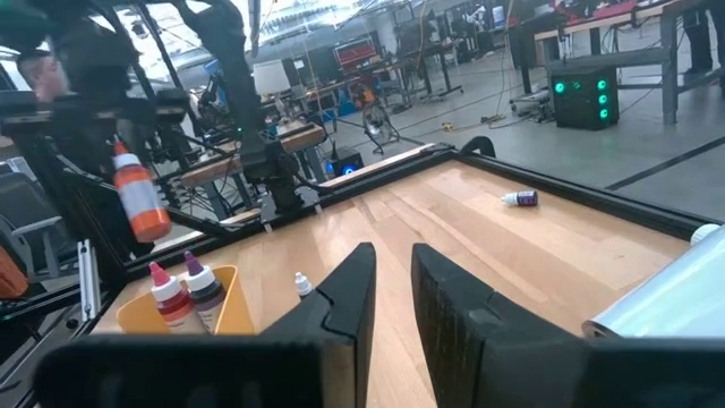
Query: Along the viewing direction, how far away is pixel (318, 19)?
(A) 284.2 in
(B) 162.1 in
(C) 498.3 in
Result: B
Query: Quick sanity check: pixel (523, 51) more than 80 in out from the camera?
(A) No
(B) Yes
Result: B
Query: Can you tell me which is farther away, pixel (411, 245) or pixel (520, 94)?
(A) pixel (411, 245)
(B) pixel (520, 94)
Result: B
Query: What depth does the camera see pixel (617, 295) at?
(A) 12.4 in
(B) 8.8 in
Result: A
